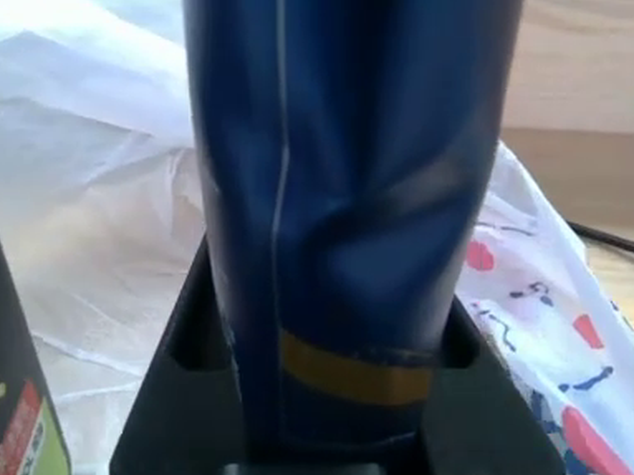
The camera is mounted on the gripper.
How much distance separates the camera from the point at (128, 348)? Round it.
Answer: Looking through the camera, the point at (128, 348) is about 20 cm away.
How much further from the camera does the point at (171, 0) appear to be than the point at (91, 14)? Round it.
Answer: With the point at (91, 14) set to zero depth, the point at (171, 0) sits at 3 cm.
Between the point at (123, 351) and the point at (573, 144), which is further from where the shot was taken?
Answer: Between the point at (573, 144) and the point at (123, 351), the one lying at greater depth is the point at (573, 144).
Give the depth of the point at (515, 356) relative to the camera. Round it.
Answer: Measured from the camera, the point at (515, 356) is 17 cm away.
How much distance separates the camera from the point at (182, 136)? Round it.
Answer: The camera is separated from the point at (182, 136) by 21 cm.
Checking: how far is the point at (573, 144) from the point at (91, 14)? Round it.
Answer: The 3D distance between the point at (573, 144) and the point at (91, 14) comes to 32 cm.
